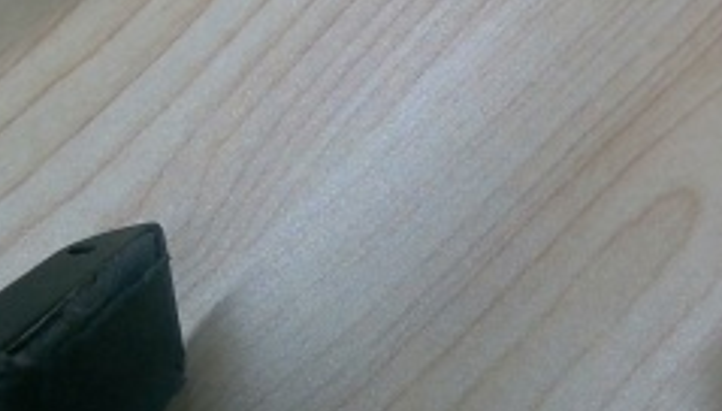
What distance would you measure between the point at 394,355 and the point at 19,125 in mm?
76

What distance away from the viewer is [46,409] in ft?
0.21

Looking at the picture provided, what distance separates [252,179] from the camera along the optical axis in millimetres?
111

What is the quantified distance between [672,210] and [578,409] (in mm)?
36

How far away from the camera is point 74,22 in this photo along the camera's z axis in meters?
0.13

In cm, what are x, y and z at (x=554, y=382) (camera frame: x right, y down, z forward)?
(2.8, 2.5, 9.0)

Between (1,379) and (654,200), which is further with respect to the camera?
(654,200)

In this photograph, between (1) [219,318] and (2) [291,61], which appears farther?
(2) [291,61]

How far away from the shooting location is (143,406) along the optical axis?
8.0cm

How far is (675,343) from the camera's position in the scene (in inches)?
3.55

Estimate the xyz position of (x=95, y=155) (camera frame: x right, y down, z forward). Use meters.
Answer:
(-0.044, -0.008, 0.117)

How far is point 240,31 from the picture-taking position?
12.6 cm

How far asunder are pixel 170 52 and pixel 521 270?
0.07 m

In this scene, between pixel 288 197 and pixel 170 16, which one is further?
pixel 170 16

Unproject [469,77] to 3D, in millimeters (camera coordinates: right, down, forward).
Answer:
(19, -22, 116)

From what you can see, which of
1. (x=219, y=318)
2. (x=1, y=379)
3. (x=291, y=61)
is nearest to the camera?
(x=1, y=379)

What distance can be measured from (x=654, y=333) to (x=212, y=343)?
0.214 feet

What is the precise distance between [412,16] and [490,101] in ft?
0.08

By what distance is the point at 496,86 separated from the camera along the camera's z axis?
114 millimetres

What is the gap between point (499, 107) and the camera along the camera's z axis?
4.42 inches

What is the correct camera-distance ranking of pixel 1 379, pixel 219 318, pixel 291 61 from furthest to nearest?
pixel 291 61, pixel 219 318, pixel 1 379

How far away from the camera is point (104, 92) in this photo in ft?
0.40

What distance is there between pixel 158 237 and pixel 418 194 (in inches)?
1.58
